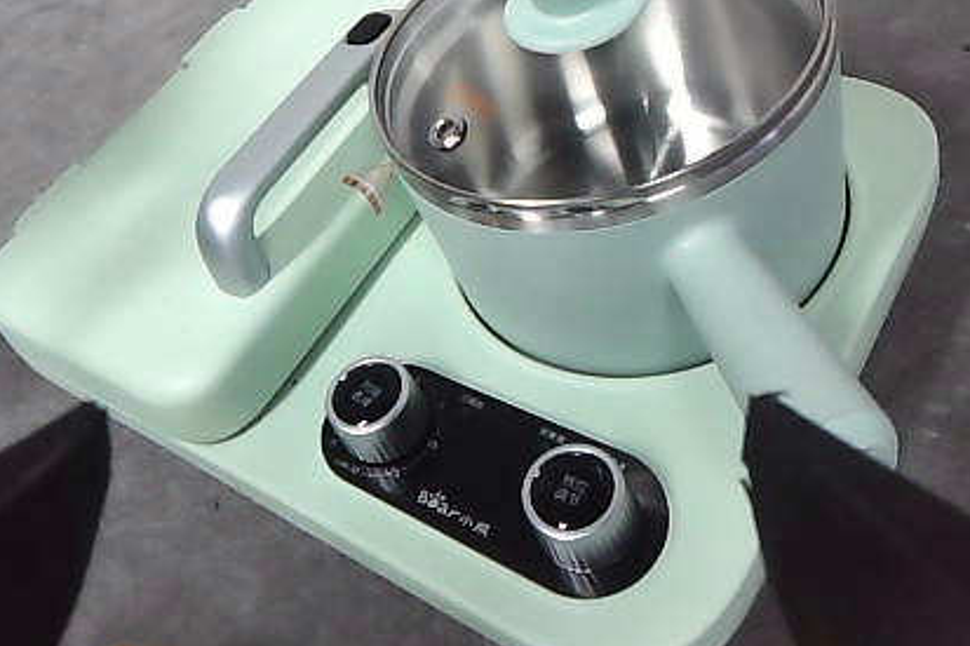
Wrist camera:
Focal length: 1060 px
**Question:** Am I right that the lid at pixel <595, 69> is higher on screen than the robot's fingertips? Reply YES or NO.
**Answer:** YES

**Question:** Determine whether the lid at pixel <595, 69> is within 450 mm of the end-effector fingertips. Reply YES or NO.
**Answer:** YES

